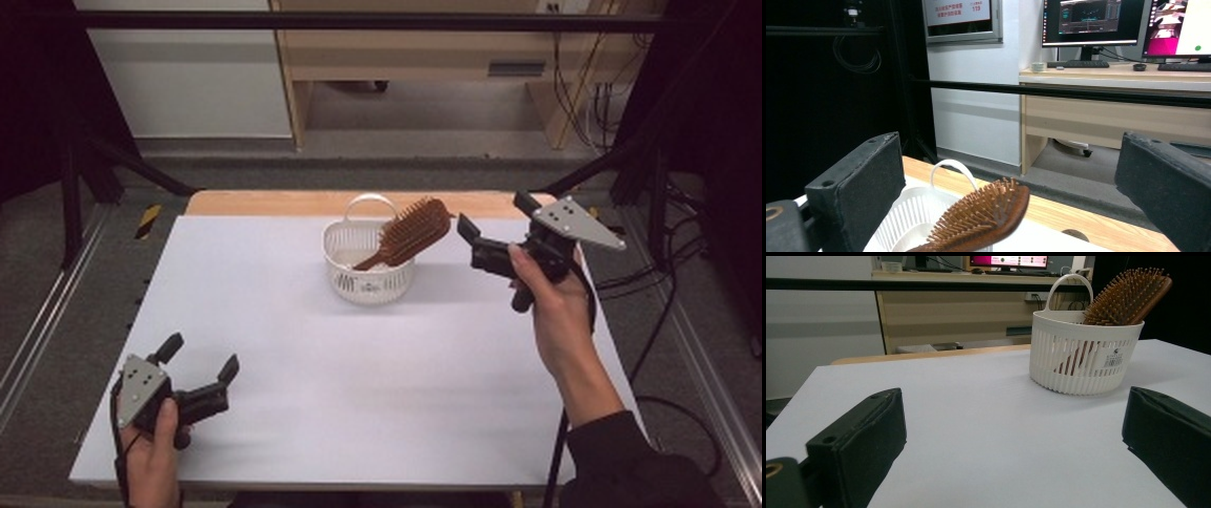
Input: distance from camera to the spot at (1130, 97)? I need it in meters.
Output: 0.886 m
Input: Would you say the hairbrush located at (987, 214) is behind the spot at (1002, 60), depth-wise, from the camera's view?
Output: No
Input: I need to know if the spot at (1011, 204) is closer than 0.4 m to the camera.
Output: Yes
